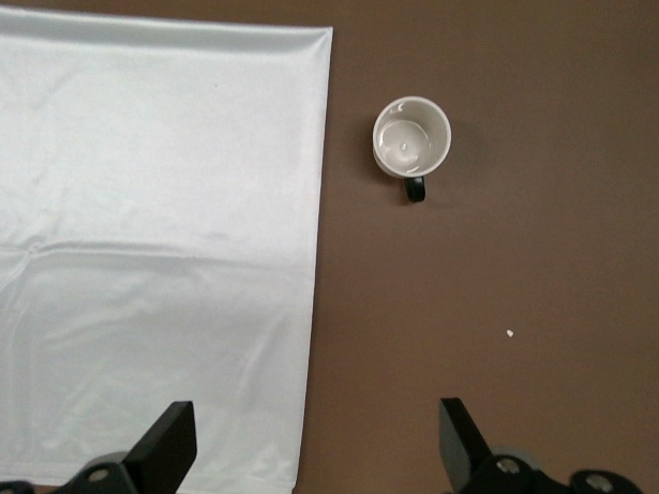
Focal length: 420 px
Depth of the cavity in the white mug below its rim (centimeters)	8
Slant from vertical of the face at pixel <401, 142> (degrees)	88
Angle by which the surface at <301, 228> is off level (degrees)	1
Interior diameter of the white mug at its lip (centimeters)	9
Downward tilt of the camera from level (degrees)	84
